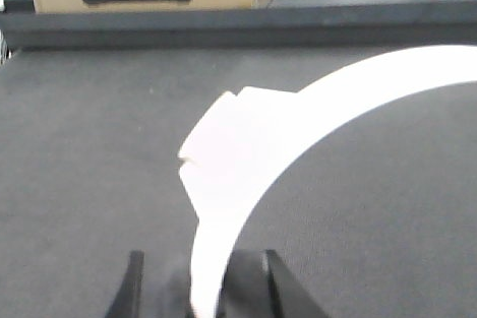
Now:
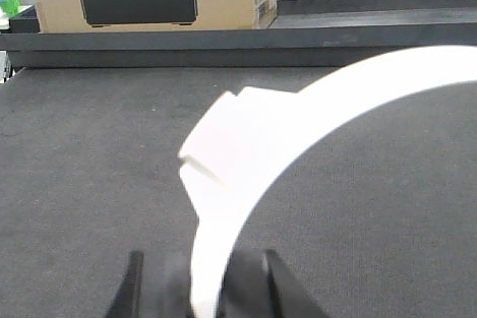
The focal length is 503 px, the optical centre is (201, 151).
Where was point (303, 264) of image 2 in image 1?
[302, 247]
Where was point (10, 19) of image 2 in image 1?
[5, 1]
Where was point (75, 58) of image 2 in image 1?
[71, 39]
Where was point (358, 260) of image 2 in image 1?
[357, 242]
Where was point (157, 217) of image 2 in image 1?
[155, 201]
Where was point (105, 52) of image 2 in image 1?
[101, 32]
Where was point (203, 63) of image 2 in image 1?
[201, 43]
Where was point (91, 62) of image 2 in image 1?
[87, 43]
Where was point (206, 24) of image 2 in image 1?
[204, 3]
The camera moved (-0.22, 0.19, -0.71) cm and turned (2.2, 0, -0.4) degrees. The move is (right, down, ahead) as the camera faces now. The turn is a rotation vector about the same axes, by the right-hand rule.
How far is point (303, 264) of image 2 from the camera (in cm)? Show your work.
In image 1: (302, 247)
Lens distortion: small
Without the rotation = (302, 247) rotated by (-2.2, 0, 0.4) degrees = (302, 268)
Shift in y = 268 - 264 = 4 px, too small to triangulate
Estimated depth ≈ 53.3 cm
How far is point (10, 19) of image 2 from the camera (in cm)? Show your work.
In image 1: (5, 1)
Lens distortion: small
Without the rotation = (5, 1) rotated by (-2.2, 0, 0.4) degrees = (8, 20)
Shift in x = 8 - 10 = -2 px, too small to triangulate
Estimated depth ≈ 154.1 cm
